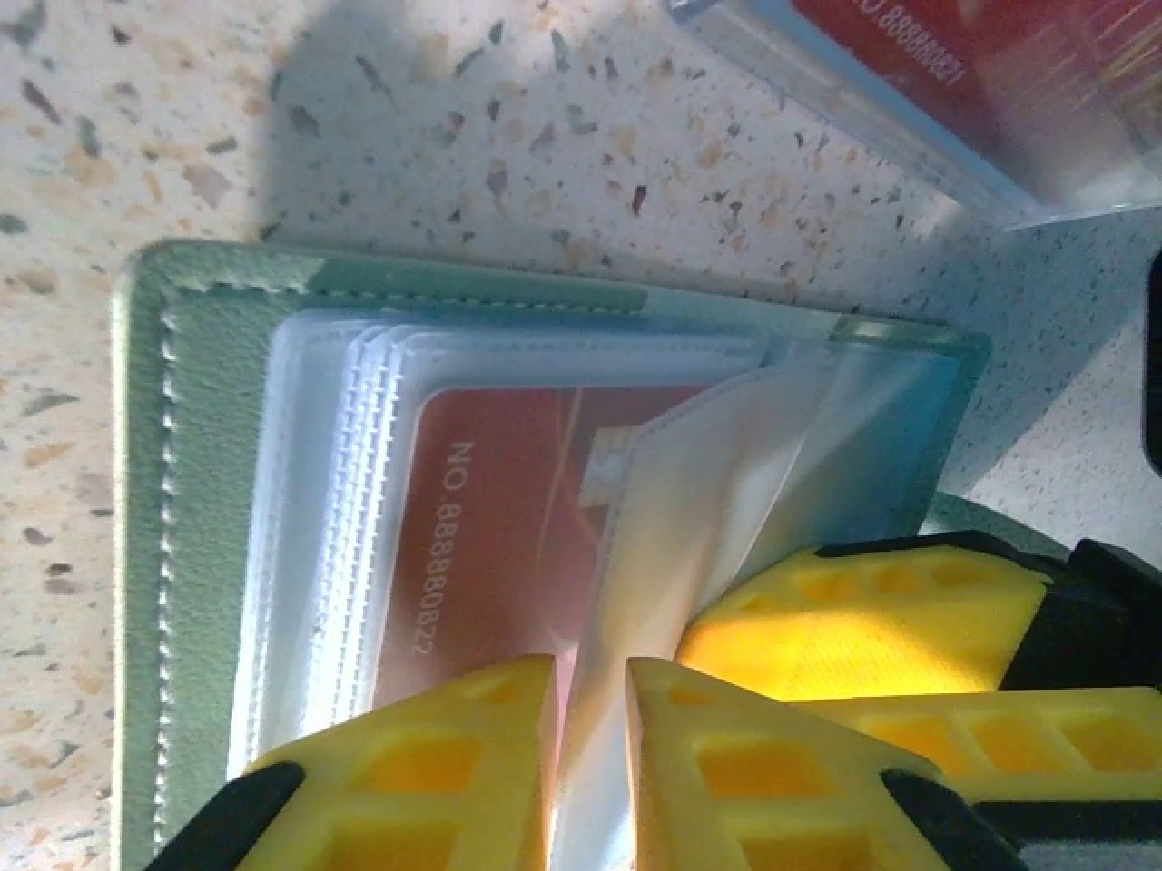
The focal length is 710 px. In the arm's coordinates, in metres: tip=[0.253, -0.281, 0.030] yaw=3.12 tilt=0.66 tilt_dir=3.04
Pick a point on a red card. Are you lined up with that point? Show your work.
Red card: pixel (500, 547)
Spot straight below the gripper: (551, 653)
Error right in the picture ≈ -0.005 m
Error up in the picture ≈ 0.020 m
Picture right, in the arm's axes = (cos(yaw), sin(yaw)) = (cos(3.12), sin(3.12)) = (-1.000, 0.022)
Picture up, in the arm's axes = (-sin(yaw), cos(yaw)) = (-0.022, -1.000)
Move = error right · picture right + error up · picture up = -0.005 · (-1.000, 0.022) + 0.020 · (-0.022, -1.000) = (0.005, -0.020) m
Target = tip + move = (0.253, -0.281) + (0.005, -0.020) = (0.258, -0.301) m
Distance to move = √(0.005² + (-0.020)²) = 0.021 m
Lined up (within 0.02 m)? 0.021 ≥ 0.02, so no
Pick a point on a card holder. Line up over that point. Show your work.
Card holder: pixel (191, 547)
Spot straight below the gripper: (551, 653)
Error right in the picture ≈ -0.037 m
Error up in the picture ≈ 0.031 m
Picture right, in the arm's axes = (cos(yaw), sin(yaw)) = (cos(3.12), sin(3.12)) = (-1.000, 0.022)
Picture up, in the arm's axes = (-sin(yaw), cos(yaw)) = (-0.022, -1.000)
Move = error right · picture right + error up · picture up = -0.037 · (-1.000, 0.022) + 0.031 · (-0.022, -1.000) = (0.036, -0.032) m
Target = tip + move = (0.253, -0.281) + (0.036, -0.032) = (0.289, -0.313) m
Distance to move = √(0.036² + (-0.032)²) = 0.048 m
Lined up before the move (within 0.02 m)? 0.048 ≥ 0.02, so no
